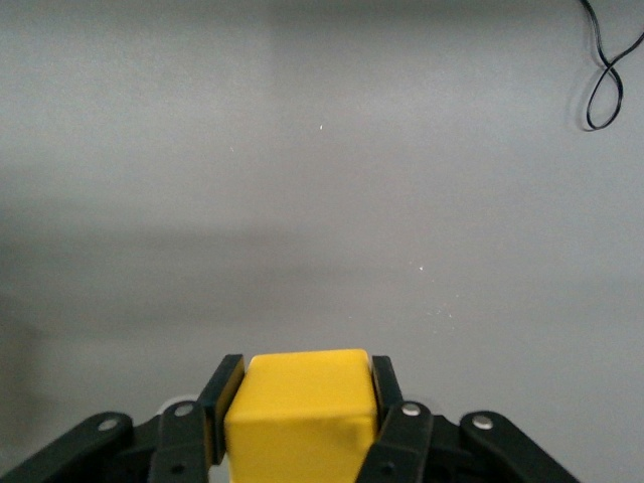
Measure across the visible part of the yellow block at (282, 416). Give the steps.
Physical size ≈ 4.7 cm
Edge pixels: (225, 416), (375, 416)
Size in the image = 375 - 225 = 150 px
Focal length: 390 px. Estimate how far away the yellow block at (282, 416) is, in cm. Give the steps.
Depth = focal length × physical size / size in the image = 390 × 4.7 / 150 = 12.2 cm
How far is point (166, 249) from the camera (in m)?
0.557
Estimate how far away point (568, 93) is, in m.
0.474
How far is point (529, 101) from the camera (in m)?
0.478
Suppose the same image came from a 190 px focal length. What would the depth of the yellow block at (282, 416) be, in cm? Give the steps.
Depth = focal length × physical size / size in the image = 190 × 4.7 / 150 = 6.0 cm
